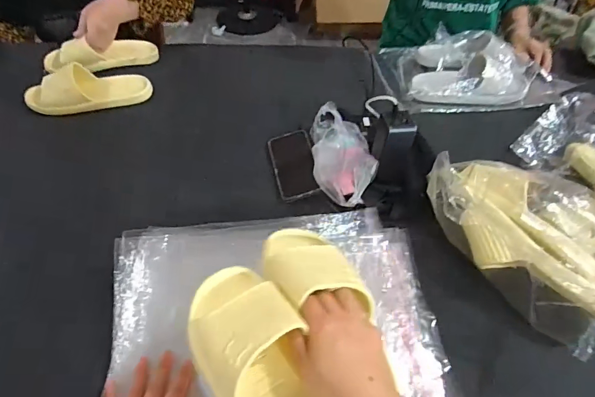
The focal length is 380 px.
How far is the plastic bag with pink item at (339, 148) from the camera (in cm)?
63.9
